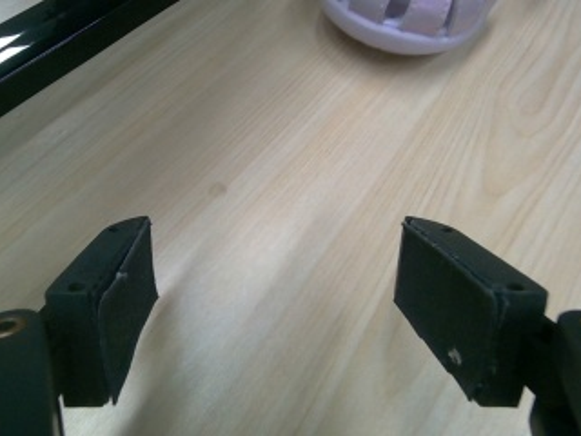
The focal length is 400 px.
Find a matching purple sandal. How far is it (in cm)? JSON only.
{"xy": [402, 26], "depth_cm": 15.3}
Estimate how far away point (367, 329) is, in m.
0.119
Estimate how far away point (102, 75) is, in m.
0.164
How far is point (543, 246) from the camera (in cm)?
13.6
